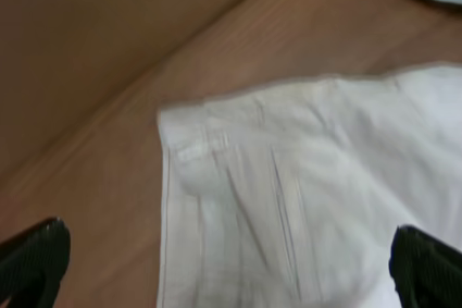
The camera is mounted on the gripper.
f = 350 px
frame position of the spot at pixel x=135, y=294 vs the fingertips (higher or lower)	lower
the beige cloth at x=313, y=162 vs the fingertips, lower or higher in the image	higher
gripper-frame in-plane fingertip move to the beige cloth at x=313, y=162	3.3 in to the right, then 5.2 in down
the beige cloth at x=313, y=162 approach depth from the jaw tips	9.1 in
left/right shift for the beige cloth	3.3 in to the right
